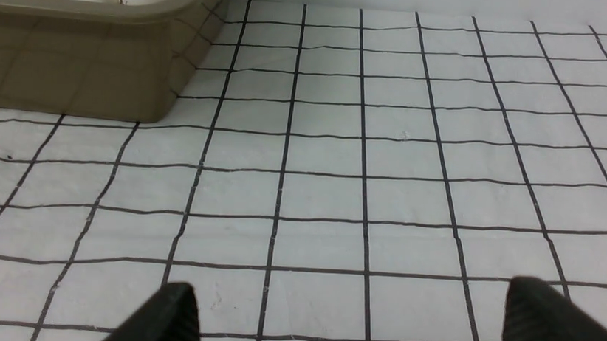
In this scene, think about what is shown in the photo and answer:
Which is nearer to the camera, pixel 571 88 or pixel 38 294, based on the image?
pixel 38 294

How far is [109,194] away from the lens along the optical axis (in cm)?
37.1

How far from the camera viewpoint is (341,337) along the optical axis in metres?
0.296

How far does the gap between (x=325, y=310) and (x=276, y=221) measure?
0.065 metres

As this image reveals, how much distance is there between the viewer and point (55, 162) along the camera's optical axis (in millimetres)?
394

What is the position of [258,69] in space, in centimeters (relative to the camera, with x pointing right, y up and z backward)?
(-3.2, 7.3, -48.6)

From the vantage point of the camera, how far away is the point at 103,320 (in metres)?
0.302

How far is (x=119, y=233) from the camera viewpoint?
346mm

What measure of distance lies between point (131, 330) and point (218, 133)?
1.070 feet

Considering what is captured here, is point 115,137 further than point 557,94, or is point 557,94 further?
point 557,94

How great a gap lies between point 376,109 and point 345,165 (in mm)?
69

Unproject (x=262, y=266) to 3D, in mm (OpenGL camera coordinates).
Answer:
(-20, -47, -329)

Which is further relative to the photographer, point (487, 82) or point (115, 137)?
point (487, 82)

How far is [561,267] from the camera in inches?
13.08

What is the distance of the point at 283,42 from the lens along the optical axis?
20.55 inches

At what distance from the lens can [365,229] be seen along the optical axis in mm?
351

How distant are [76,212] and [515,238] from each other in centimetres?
23.1

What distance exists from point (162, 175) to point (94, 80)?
74 millimetres

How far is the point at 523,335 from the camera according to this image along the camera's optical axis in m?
0.107

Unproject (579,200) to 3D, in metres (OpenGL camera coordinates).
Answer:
(0.156, -0.017, -0.373)

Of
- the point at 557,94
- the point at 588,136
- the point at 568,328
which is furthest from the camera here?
the point at 557,94

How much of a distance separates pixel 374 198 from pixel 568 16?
0.980 ft

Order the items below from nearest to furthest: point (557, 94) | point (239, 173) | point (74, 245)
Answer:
point (74, 245)
point (239, 173)
point (557, 94)
